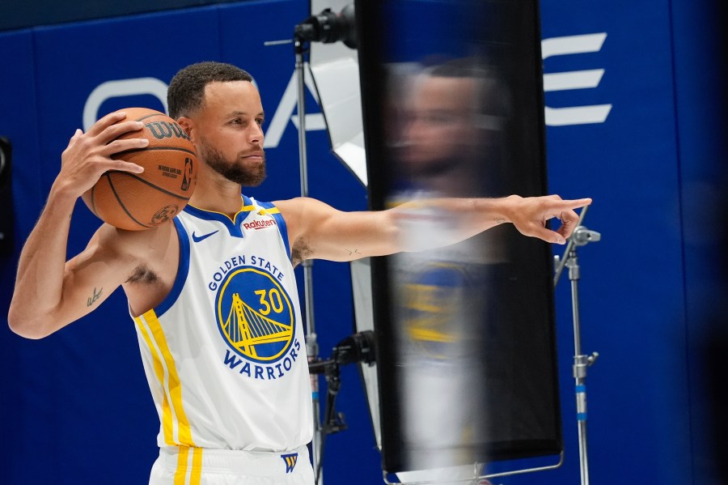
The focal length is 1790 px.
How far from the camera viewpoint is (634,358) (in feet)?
29.3

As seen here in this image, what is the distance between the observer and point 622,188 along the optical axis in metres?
8.96

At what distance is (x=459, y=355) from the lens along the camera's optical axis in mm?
6109

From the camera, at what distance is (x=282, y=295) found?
5.12 metres

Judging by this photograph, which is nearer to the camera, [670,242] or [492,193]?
[492,193]

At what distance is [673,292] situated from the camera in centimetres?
873

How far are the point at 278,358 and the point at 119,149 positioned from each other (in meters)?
1.01

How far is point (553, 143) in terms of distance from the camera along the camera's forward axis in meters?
9.23

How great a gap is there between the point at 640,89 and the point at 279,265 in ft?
13.3

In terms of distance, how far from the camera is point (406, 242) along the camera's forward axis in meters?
5.70

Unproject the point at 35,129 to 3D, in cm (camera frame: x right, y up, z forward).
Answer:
(-208, 72, 1132)

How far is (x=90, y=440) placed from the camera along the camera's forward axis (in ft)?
36.3

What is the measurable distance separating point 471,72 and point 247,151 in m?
1.01

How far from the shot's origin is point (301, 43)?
25.7 feet

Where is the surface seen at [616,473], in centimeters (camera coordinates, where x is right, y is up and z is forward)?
(128, -116, 902)

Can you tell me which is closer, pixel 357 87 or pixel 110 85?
pixel 357 87

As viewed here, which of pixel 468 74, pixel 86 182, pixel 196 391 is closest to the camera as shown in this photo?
pixel 86 182

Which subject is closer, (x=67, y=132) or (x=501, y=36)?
(x=501, y=36)

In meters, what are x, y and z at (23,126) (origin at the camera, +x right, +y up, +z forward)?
(-2.17, 0.74, 11.39)

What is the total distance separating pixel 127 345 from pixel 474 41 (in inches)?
213

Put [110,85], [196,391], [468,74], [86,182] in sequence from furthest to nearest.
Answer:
1. [110,85]
2. [468,74]
3. [196,391]
4. [86,182]

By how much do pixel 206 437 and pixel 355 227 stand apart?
3.51ft

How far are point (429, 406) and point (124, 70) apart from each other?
543cm
